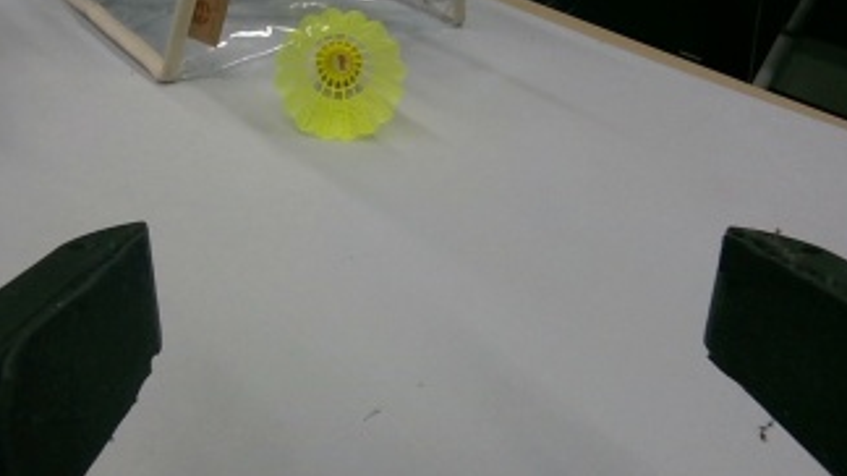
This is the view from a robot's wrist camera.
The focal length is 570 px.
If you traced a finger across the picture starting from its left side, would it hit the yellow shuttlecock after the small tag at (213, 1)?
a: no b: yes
b
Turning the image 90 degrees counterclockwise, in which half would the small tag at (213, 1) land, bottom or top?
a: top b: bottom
b
